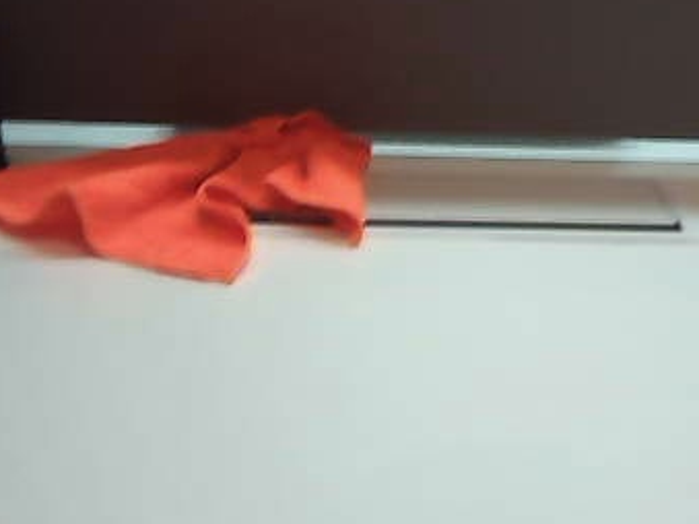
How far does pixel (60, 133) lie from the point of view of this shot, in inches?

Depth: 28.5 in.

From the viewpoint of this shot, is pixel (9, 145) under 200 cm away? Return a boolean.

true

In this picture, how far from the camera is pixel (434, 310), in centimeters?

Close to 51.0 cm.

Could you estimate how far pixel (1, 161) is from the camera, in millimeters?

Pixel (1, 161) sits about 704 mm away.

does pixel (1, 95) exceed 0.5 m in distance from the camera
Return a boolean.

true

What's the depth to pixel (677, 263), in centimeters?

Roughly 56.0 cm from the viewpoint.

